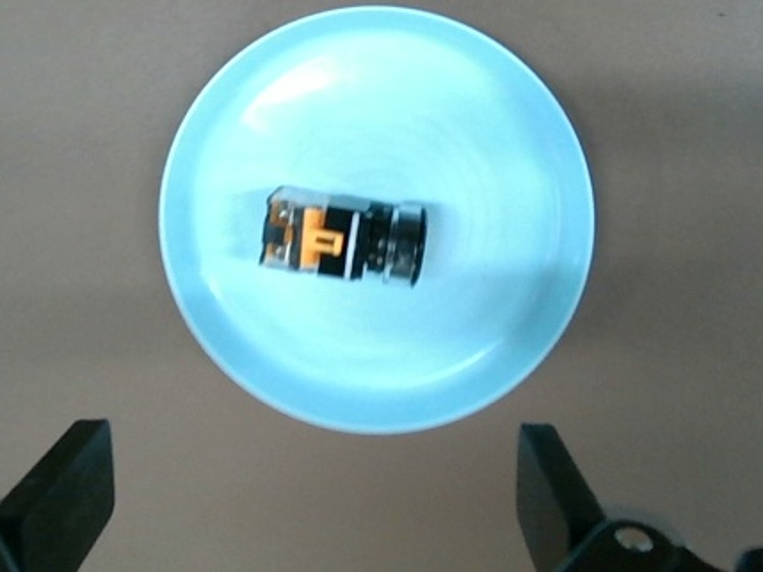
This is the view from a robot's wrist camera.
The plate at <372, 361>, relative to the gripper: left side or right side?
Right, as far as I can tell.

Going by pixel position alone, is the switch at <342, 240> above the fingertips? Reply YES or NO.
YES.

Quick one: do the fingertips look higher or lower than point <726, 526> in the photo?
In the photo, the fingertips appear higher than point <726, 526>.

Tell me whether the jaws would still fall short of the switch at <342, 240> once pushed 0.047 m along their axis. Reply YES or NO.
YES

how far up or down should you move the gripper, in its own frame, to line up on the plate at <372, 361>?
You'd move 0.025 m down.

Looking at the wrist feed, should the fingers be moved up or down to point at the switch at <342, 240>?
It's up.

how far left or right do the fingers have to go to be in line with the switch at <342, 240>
That's 0.004 m to the right.

